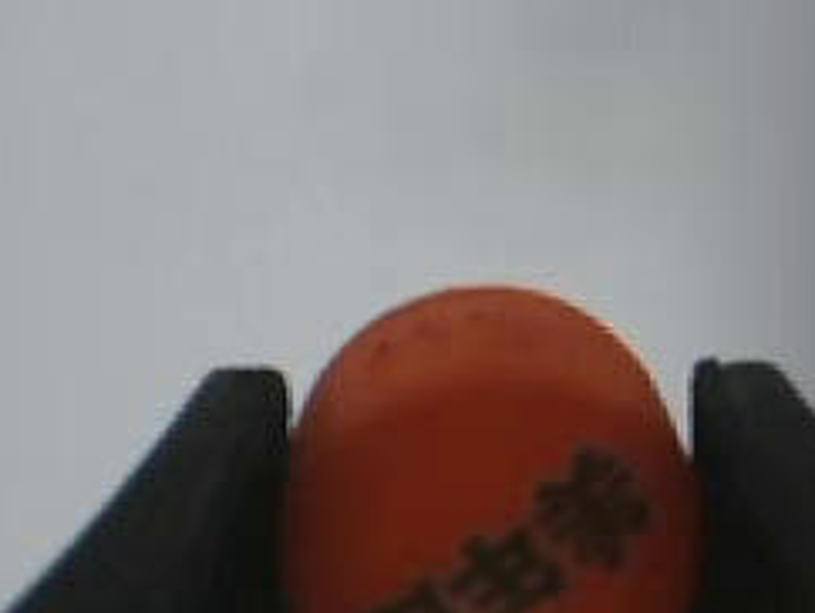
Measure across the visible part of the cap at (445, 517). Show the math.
True span ≈ 2.7 cm
Edge pixels: (287, 517), (695, 517)
Span in the image = 695 − 287 = 408 px
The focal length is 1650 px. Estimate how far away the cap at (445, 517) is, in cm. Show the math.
Depth = focal length × true span / span in the image = 1650 × 2.7 / 408 = 10.9 cm
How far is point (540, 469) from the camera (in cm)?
10.6
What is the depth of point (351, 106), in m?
0.319
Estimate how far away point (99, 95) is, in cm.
32.3
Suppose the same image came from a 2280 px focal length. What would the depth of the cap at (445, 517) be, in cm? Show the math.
Depth = focal length × true span / span in the image = 2280 × 2.7 / 408 = 15.1 cm
